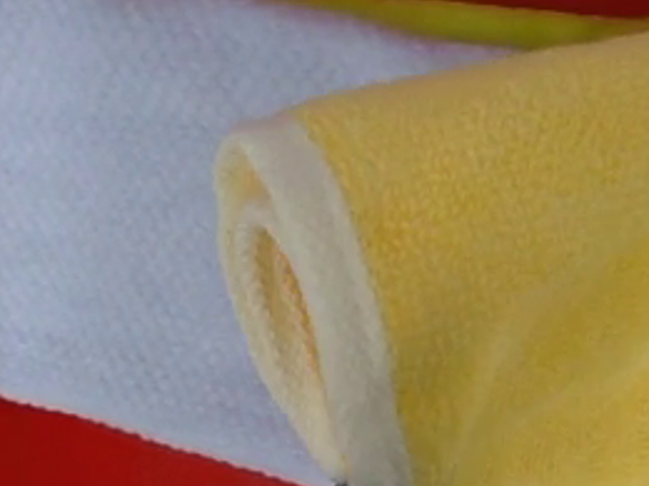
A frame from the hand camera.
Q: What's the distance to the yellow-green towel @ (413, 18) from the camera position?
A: 26 centimeters
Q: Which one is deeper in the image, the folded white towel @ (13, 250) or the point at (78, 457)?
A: the point at (78, 457)
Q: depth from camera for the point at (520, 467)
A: 15 centimeters
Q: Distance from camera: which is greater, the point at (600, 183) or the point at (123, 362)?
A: the point at (123, 362)
